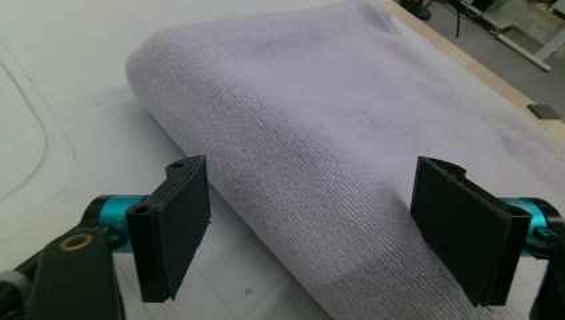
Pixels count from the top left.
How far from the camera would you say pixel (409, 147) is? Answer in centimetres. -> about 12.3 cm
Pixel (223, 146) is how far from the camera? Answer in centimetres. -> about 10.7 cm
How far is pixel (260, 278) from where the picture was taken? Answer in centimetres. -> about 11.0 cm
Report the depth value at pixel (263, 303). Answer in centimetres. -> about 10.5 cm
